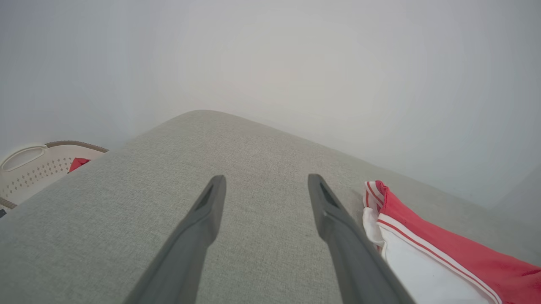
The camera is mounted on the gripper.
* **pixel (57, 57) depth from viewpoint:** 0.51 meters.
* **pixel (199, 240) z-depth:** 0.07 meters.
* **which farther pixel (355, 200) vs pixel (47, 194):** Pixel (355, 200).
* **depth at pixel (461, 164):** 0.64 meters.
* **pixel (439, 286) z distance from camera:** 0.23 meters.
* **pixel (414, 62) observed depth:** 0.54 meters.
